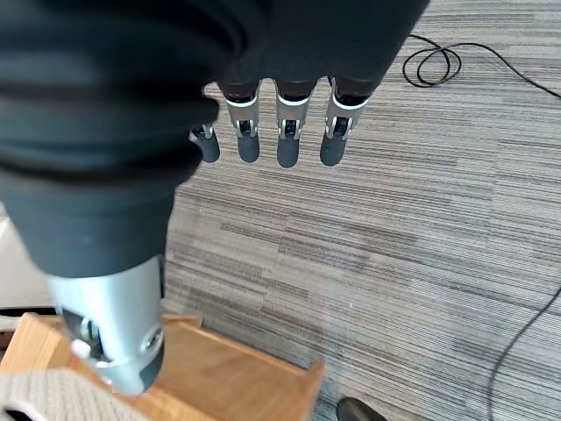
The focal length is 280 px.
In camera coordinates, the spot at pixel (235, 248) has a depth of 76.6cm.
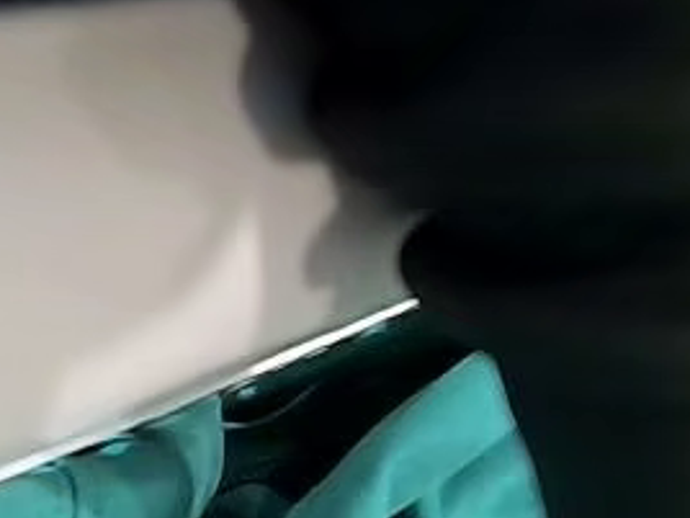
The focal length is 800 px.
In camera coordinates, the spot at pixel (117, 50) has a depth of 6.2cm.
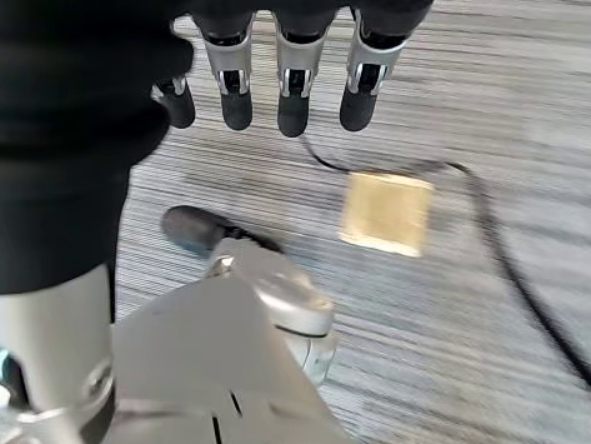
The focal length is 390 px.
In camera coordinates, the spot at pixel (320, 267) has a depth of 57.8cm.
